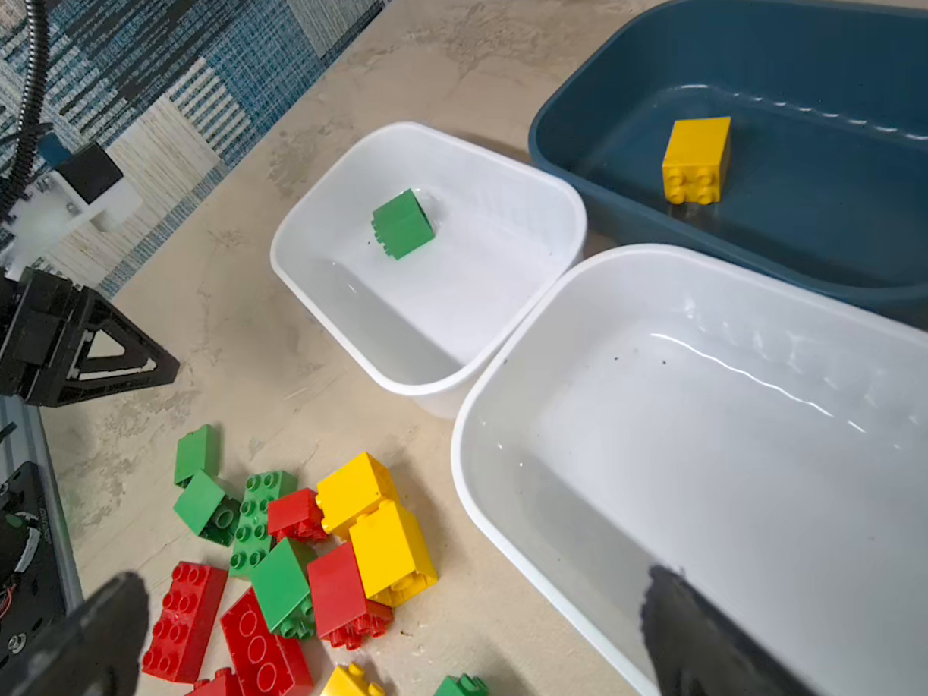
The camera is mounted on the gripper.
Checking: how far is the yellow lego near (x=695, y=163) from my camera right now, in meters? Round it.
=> Roughly 0.32 meters
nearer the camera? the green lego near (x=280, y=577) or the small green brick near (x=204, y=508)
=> The green lego
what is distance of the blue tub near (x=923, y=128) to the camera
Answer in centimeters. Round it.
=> Roughly 29 centimeters
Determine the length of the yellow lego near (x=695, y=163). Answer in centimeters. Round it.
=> Roughly 5 centimeters
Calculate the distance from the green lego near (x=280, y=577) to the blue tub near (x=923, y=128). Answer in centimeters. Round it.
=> Roughly 44 centimeters
